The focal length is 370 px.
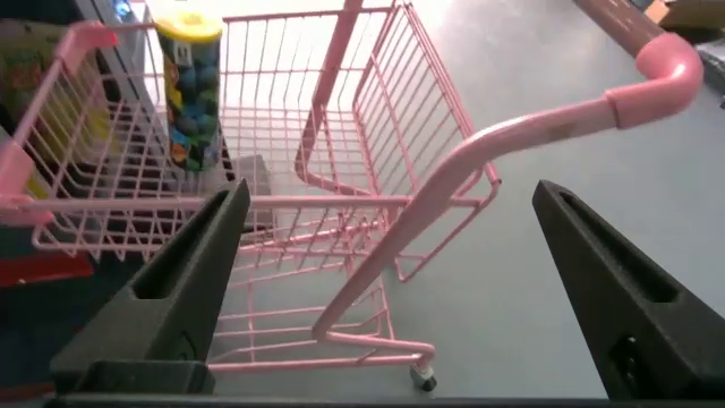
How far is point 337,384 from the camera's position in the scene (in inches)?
36.24

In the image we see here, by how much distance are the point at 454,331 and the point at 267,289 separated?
0.54 metres

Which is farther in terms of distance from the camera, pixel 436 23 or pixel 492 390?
pixel 436 23

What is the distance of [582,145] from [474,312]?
1050 millimetres

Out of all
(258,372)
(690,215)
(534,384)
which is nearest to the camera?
(258,372)

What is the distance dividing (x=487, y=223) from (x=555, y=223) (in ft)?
4.02

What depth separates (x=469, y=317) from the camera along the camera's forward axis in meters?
1.08

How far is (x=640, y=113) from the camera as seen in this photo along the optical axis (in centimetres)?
25.7

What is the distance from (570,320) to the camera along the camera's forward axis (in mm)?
1125

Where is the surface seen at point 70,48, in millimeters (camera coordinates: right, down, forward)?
(-357, -194, 456)

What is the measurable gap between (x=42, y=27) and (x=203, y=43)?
0.32 meters

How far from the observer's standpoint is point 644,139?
5.755 feet

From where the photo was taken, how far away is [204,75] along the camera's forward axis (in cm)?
40.3

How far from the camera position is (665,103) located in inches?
9.97

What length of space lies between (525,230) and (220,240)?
1.32 m

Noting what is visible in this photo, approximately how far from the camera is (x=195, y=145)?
47.9 cm

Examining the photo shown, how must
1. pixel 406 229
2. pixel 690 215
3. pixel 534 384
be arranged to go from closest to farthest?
pixel 406 229 < pixel 534 384 < pixel 690 215

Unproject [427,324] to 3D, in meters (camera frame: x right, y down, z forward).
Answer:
(0.192, 0.339, 1.050)

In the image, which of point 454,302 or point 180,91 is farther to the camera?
point 454,302

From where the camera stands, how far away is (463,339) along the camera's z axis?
1.05m

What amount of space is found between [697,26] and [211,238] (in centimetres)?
330.6

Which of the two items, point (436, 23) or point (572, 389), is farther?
point (436, 23)

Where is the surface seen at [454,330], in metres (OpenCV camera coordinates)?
(0.271, 0.358, 1.056)
